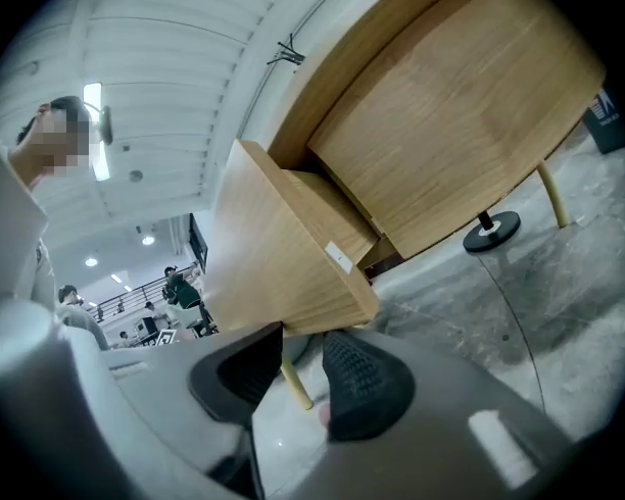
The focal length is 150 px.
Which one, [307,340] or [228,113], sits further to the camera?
[228,113]

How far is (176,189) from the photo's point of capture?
2171 millimetres

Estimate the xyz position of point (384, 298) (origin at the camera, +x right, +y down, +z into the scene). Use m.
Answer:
(0.356, 0.239, 0.715)

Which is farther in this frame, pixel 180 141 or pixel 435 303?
pixel 180 141

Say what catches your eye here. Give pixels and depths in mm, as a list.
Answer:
- thin table leg (295, 386): 301 mm

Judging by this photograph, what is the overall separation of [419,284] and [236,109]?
9.028ft

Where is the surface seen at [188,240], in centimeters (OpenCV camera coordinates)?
(-608.0, -44.6, 625.8)

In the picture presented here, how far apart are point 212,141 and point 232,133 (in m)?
0.368

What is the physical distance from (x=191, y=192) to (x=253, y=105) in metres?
2.095

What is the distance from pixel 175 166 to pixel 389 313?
130.49 inches

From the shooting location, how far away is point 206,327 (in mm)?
1067

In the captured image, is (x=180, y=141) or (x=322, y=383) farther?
(x=180, y=141)

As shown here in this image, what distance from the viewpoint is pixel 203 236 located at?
11.784 ft

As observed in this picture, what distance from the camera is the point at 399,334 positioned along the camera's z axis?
435 millimetres

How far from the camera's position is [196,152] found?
6.271ft

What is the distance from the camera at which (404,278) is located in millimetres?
739

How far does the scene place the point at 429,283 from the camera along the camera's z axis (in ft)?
1.819

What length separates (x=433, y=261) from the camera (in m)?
0.662
